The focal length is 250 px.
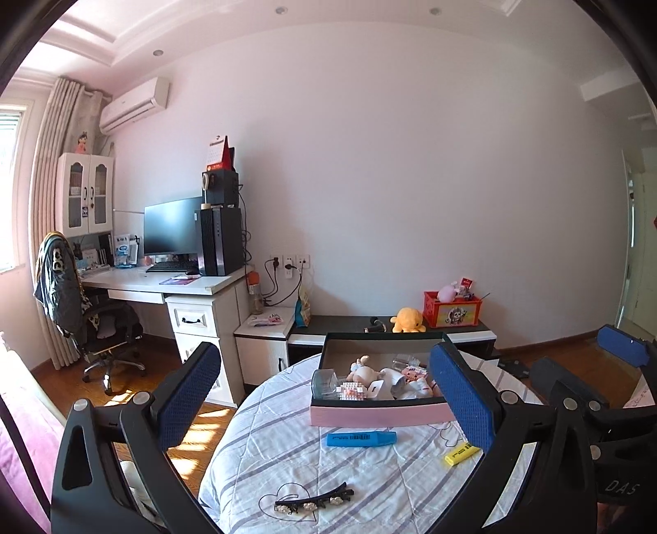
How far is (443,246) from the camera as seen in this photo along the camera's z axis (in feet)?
4.877

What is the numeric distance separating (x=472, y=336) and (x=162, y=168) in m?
2.425

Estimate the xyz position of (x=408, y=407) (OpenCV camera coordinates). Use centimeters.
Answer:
(13.0, 20.8, 32.8)

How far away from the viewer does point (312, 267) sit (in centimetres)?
158.4

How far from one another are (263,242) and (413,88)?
1.478 metres

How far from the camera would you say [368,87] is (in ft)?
4.407

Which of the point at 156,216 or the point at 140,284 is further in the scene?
the point at 156,216

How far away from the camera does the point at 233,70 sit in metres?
1.380

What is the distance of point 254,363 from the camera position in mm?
1327

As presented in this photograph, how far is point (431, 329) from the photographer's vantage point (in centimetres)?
134.3

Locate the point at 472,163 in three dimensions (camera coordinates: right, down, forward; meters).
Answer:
(0.995, -0.715, 1.370)

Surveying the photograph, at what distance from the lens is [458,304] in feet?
4.338

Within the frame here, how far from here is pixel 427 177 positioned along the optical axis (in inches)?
56.01

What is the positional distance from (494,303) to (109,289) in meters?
2.618

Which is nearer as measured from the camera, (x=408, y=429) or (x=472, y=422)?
(x=472, y=422)

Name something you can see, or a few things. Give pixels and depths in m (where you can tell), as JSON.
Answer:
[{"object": "pink box", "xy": [378, 413], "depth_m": 0.335}, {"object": "wooden floor", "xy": [164, 370]}, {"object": "blue marker", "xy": [361, 438], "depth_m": 0.304}, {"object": "black hair clip", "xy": [315, 502]}, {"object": "yellow marker", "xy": [461, 453], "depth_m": 0.245}]

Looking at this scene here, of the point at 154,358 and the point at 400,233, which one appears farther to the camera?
the point at 154,358

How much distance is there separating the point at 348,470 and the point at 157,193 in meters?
2.080
